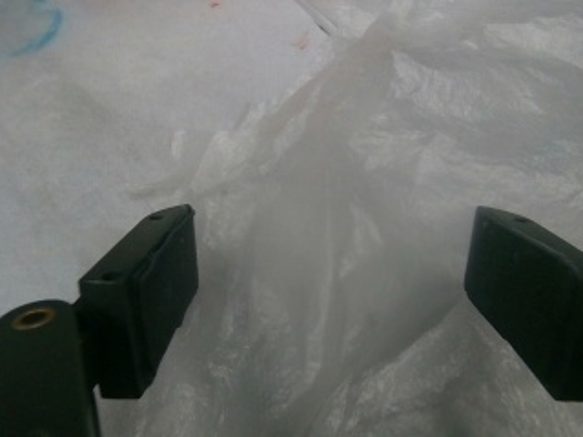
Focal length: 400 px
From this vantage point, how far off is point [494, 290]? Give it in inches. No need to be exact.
3 in.
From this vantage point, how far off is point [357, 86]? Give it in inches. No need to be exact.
5 in.
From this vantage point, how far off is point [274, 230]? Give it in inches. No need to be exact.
4 in.
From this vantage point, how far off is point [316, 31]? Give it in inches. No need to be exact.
6 in.
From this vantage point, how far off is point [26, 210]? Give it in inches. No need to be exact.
5 in.
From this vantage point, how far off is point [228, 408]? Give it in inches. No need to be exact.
4 in.
